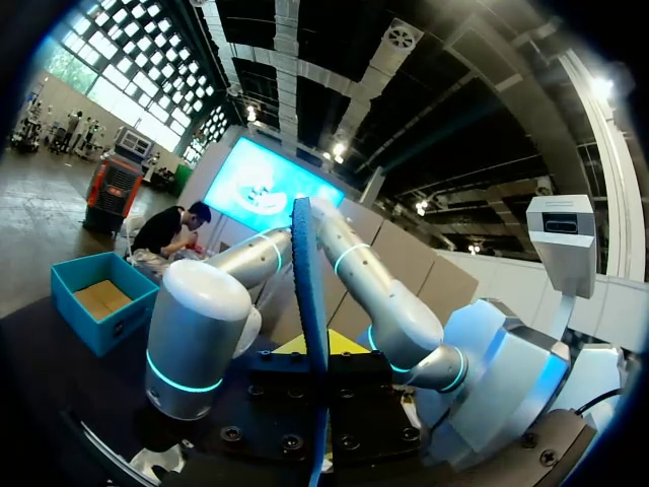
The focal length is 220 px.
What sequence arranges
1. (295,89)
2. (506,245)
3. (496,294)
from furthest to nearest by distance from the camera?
(506,245)
(295,89)
(496,294)

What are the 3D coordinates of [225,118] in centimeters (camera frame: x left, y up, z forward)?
(423.4, 567.7, 738.8)

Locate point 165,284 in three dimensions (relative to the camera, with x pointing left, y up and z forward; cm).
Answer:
(13.6, -3.1, 14.8)

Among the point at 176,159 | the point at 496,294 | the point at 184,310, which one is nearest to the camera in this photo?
the point at 184,310

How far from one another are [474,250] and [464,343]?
8.60 m

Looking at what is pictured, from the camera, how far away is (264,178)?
5.374ft

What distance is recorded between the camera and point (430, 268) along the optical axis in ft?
7.37

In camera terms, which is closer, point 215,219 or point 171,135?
point 215,219

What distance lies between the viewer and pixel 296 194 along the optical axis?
5.661 ft

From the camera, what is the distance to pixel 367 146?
644.8 cm

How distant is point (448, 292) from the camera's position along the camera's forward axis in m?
2.27

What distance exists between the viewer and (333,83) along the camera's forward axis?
403.6cm

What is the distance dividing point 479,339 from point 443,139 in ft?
17.94

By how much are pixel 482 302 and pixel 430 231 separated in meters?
8.57

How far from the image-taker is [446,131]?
3919mm

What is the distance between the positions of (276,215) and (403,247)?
136.8cm

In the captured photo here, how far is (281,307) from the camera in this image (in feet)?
6.96

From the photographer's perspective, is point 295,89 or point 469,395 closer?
point 469,395

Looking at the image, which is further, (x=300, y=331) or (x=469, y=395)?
(x=300, y=331)

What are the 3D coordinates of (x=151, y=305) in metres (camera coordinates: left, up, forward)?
(0.642, -0.215, 0.594)

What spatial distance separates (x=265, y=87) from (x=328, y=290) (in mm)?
6956

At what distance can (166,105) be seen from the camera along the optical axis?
4.80 meters

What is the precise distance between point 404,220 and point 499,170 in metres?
4.56
